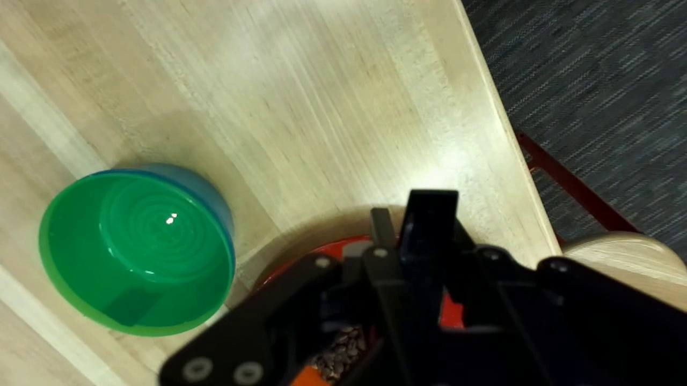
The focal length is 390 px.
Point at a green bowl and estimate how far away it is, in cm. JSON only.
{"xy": [161, 231], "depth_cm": 29.2}
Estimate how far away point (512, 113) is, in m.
1.317
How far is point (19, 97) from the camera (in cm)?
26.7
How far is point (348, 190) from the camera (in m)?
0.293
